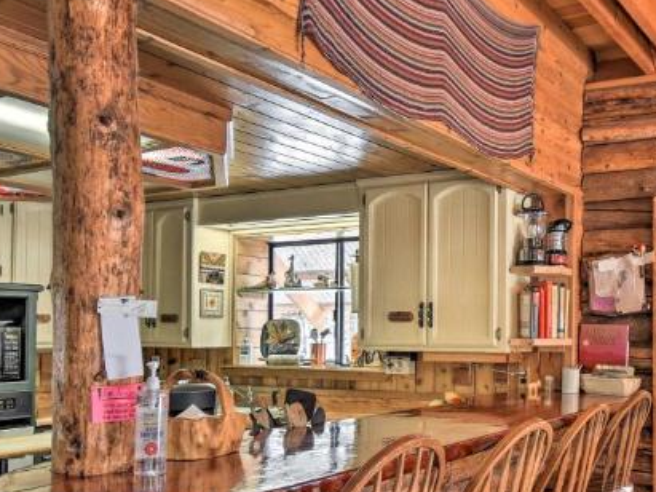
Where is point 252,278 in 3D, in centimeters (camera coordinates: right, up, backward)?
(-48, -22, -589)

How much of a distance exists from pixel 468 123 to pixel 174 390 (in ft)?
5.02

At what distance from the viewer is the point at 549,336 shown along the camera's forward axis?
4.18 meters

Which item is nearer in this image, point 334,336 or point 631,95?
point 631,95

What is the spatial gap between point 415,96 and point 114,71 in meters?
1.24

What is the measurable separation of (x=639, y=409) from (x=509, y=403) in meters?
0.76

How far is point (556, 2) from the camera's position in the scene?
3896mm

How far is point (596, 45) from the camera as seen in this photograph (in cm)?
441

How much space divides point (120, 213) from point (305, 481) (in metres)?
0.73

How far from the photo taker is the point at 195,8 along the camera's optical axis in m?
2.06

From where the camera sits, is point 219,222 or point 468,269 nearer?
point 468,269

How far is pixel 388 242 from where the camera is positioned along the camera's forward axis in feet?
15.1

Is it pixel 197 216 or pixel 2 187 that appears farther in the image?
pixel 197 216

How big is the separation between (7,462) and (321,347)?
6.11ft

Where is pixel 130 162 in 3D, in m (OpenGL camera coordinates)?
(-0.42, 0.18, -1.98)

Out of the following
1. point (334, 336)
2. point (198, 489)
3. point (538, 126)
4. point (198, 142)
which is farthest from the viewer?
point (334, 336)

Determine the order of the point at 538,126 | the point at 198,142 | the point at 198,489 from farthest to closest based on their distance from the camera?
the point at 538,126 → the point at 198,142 → the point at 198,489

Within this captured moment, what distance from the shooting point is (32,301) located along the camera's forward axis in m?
5.16

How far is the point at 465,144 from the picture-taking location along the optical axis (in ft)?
10.7

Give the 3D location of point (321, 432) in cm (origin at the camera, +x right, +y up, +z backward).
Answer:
(-1, -62, -286)

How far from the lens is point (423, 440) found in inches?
76.8

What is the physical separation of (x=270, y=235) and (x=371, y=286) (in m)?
1.33

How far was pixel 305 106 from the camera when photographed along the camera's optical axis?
2907mm
